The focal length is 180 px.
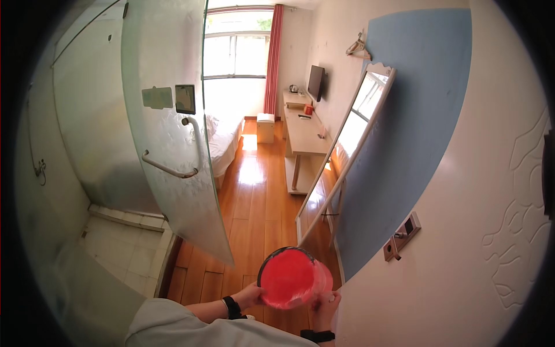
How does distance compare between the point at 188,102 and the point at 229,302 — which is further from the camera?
the point at 188,102

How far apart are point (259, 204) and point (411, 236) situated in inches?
60.90

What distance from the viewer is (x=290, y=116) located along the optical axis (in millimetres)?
2342

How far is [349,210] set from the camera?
129.8 cm

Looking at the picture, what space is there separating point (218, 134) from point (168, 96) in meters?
1.56

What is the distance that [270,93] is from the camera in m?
3.05

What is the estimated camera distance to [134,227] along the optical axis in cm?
128.7

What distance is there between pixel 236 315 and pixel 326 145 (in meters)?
1.71

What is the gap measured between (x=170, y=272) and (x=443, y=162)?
1.77 metres

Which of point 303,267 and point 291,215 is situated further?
point 291,215

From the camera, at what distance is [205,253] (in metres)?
1.27

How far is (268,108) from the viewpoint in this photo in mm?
3148

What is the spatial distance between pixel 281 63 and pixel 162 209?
301.7 cm

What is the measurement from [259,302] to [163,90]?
84.5 cm

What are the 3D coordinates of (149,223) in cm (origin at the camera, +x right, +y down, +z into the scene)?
(-128.9, 46.6, 128.8)

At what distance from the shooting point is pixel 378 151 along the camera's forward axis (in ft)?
3.12

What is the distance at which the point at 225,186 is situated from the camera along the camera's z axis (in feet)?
6.49

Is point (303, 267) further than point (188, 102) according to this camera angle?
Yes

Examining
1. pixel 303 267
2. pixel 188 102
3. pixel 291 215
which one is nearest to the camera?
pixel 188 102

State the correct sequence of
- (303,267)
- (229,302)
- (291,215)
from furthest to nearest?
1. (291,215)
2. (303,267)
3. (229,302)

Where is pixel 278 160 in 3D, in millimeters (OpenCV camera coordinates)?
(-88, -207, 2522)

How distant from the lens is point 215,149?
178.9 centimetres

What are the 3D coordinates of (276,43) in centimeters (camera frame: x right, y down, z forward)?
(-15.4, -229.4, 250.4)
